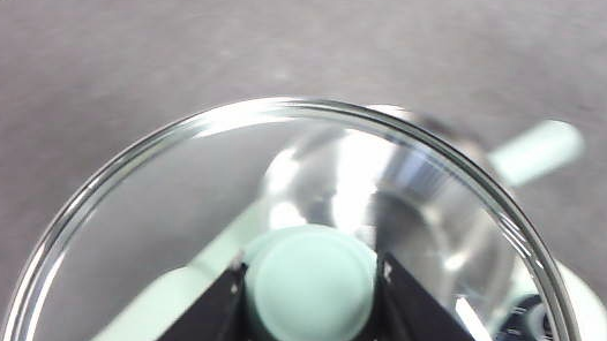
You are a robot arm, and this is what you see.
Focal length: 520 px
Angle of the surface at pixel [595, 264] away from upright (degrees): 90
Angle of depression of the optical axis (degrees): 64
